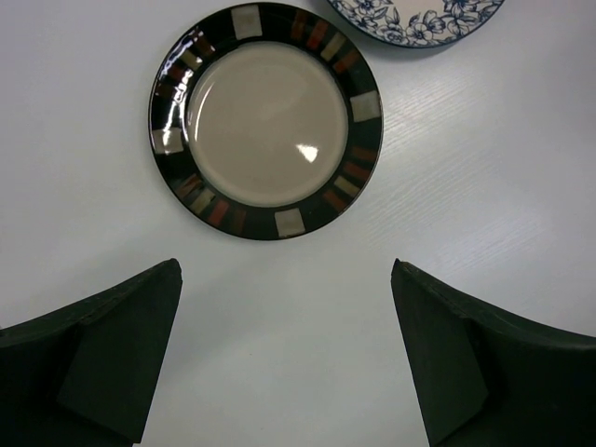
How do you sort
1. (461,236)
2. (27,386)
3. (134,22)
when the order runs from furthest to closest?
1. (461,236)
2. (134,22)
3. (27,386)

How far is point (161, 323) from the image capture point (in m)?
0.13

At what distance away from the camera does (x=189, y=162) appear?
0.35 m

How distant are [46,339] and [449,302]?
94mm

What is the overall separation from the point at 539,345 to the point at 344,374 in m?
0.37

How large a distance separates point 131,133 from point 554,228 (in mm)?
463

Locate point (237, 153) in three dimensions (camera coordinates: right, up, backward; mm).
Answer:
(-63, 70, -363)

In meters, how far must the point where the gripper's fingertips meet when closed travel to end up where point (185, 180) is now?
0.24

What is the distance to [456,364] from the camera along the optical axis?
0.09 meters

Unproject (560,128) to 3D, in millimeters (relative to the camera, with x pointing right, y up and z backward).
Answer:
(283, 105, -396)

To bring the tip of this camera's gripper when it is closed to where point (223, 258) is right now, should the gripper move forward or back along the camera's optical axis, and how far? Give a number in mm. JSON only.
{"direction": "forward", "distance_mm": 226}

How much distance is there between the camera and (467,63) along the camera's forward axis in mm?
380

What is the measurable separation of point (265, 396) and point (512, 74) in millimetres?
435

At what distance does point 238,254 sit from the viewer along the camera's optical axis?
0.38m

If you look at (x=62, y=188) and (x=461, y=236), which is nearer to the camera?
(x=62, y=188)

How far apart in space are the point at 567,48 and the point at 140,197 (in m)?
0.48

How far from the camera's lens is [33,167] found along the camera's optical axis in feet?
1.15

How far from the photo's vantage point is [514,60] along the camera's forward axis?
38.4cm

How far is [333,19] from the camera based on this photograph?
36.3cm

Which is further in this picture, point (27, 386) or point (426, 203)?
point (426, 203)

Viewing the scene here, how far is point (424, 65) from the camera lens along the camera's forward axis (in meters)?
0.38

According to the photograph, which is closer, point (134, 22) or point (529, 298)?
point (134, 22)

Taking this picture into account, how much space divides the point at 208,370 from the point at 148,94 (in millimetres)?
288

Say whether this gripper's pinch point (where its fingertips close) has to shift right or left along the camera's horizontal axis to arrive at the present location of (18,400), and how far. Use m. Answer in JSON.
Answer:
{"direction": "left", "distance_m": 0.044}

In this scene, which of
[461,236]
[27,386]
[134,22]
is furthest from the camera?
[461,236]

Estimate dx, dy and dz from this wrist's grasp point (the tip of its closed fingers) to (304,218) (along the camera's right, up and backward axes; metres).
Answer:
(0.009, 0.024, -0.213)

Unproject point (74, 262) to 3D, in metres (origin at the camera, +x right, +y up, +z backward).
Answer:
(-0.227, -0.038, -0.363)
